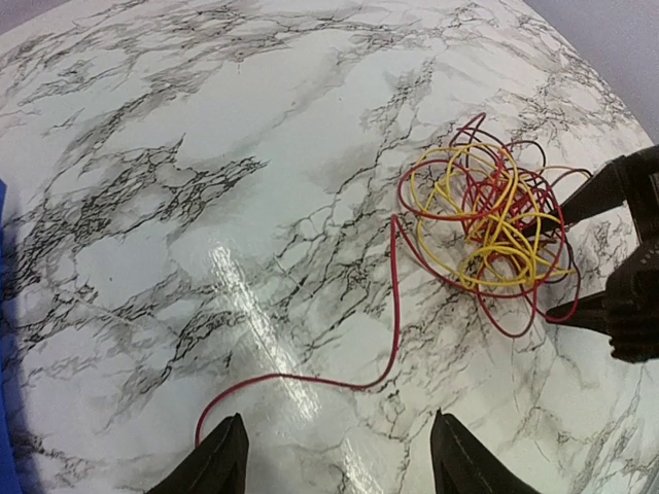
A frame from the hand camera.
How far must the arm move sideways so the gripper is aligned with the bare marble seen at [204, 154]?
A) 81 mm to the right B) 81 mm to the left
B) 81 mm to the left
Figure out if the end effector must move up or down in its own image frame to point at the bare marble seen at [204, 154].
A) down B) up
B) up
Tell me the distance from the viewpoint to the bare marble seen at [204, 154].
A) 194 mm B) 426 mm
A) 194 mm
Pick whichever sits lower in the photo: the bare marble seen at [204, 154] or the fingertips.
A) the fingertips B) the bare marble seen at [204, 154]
A) the fingertips
